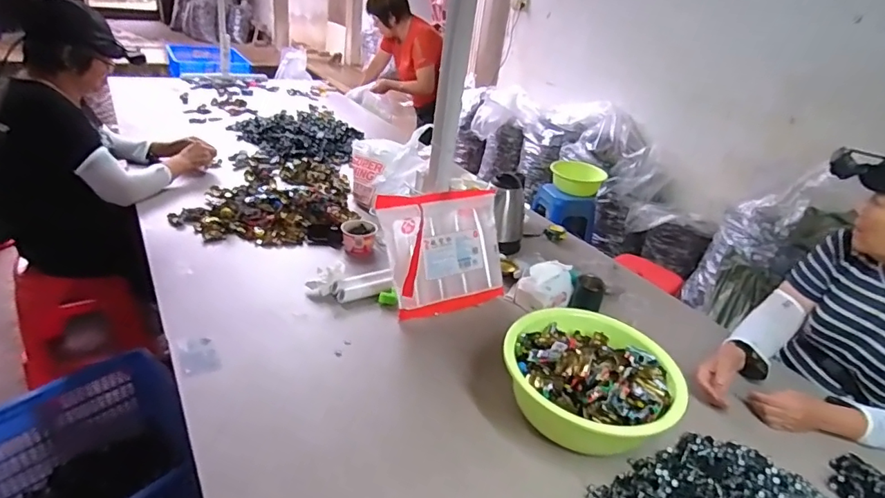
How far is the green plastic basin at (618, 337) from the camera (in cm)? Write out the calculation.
Edge pixels: (511, 381), (686, 382)
True size ≈ 33.3 cm
Size in pixels = sqrt((686 - 511)^2 + (382 - 381)^2) = 175 px
Focal length ≈ 490 px
Distance from the camera = focal length * true size / size in pixels = 490 * 33.3 / 175 = 93.2 cm
